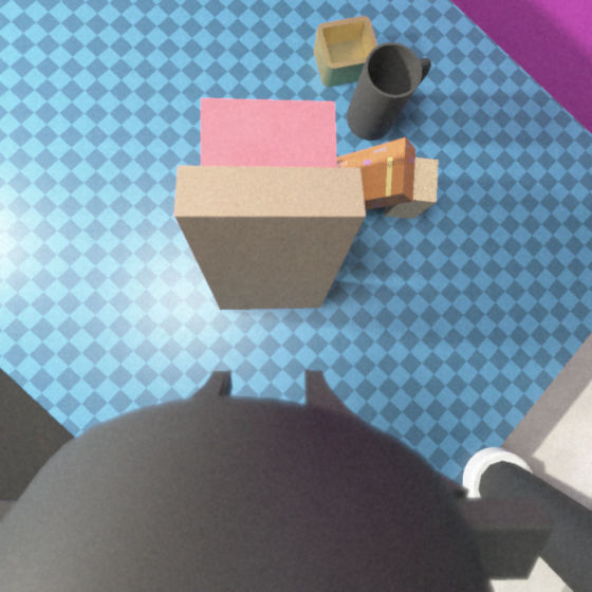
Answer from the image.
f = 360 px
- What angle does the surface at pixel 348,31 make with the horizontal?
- 90°
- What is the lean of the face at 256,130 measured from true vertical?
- 90°
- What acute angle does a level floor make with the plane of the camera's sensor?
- 6°
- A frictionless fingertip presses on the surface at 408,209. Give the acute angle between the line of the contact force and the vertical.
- 90°
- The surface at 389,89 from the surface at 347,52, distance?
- 9 cm
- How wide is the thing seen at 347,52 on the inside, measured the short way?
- 5 cm
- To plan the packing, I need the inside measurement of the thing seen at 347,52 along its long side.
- 6 cm
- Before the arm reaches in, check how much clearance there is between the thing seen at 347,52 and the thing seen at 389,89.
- 2 cm
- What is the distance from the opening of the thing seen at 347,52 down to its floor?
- 3 cm
